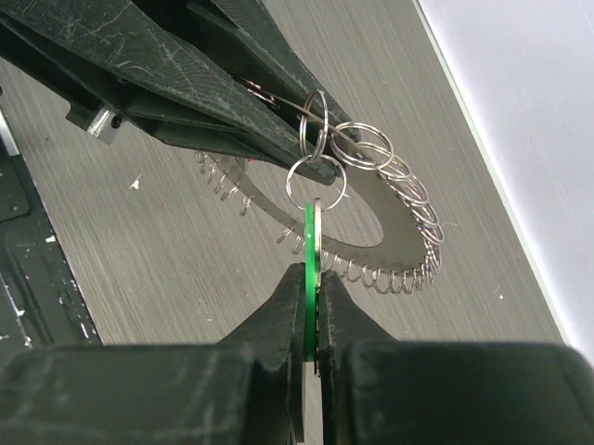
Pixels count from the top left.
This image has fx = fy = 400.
camera to pixel x=127, y=170 distance pls
Tell me briefly.

0.51 meters.

camera to pixel x=12, y=187 distance pls
Tell me briefly.

0.46 meters.

camera to pixel x=543, y=95 distance pls
Tell me briefly.

0.65 meters.

camera to pixel x=313, y=228 distance pls
Tell me briefly.

0.12 meters.

camera to pixel x=307, y=114 distance pls
Tell me briefly.

0.14 meters.

camera to pixel x=195, y=273 distance pls
Tell me briefly.

0.51 meters.

